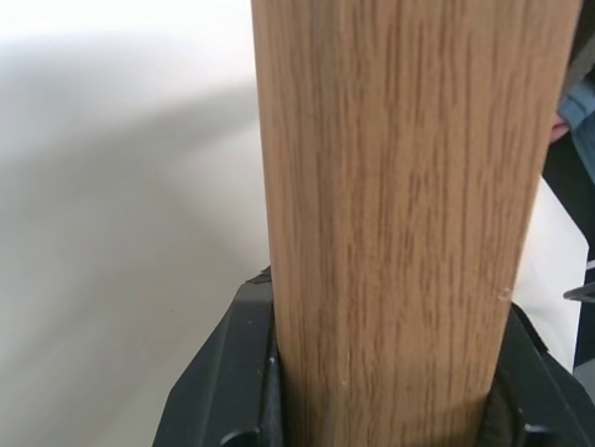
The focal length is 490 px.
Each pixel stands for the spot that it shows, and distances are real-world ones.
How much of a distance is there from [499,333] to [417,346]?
1.1cm

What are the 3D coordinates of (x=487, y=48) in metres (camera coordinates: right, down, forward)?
(0.020, -0.019, 0.052)

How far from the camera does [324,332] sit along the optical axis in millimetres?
60

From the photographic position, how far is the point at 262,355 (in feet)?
0.216

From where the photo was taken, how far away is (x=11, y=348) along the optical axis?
0.148 meters

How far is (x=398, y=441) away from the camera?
6.5cm

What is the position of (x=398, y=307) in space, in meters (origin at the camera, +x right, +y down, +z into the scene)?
(0.012, 0.010, 0.058)

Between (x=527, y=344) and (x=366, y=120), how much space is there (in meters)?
0.042

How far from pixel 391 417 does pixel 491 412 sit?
13 millimetres

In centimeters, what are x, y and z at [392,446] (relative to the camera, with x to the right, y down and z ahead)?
(1.3, 3.1, 6.6)

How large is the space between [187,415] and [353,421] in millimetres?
21

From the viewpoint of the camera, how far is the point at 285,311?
63 mm

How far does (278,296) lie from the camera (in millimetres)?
64

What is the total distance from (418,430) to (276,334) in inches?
0.93

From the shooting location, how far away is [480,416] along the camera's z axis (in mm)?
64

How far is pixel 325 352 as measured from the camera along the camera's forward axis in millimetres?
61

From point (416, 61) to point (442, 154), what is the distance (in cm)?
1.0

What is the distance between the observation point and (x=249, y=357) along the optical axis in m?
0.066
